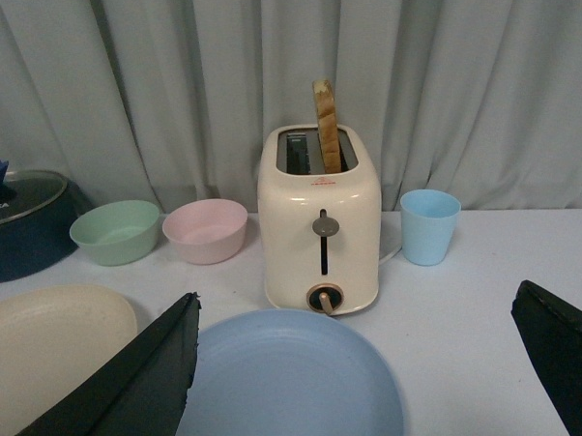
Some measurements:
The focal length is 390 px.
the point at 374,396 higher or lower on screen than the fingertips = Lower.
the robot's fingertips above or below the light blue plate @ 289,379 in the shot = Above.
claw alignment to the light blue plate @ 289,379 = Left by 2.8 cm, down by 25.3 cm.
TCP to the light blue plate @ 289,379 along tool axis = 15.8 cm.
